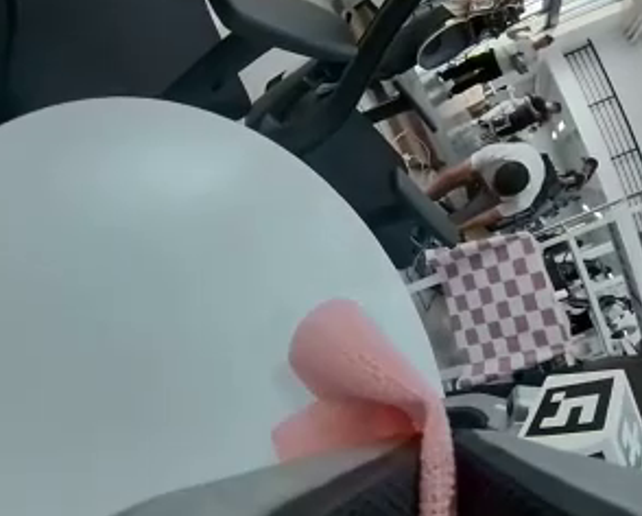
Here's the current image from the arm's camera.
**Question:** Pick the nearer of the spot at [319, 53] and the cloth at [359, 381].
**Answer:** The cloth at [359, 381].

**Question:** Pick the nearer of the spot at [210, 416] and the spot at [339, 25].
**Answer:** The spot at [210, 416].

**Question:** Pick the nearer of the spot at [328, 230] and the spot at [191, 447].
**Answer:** The spot at [191, 447].

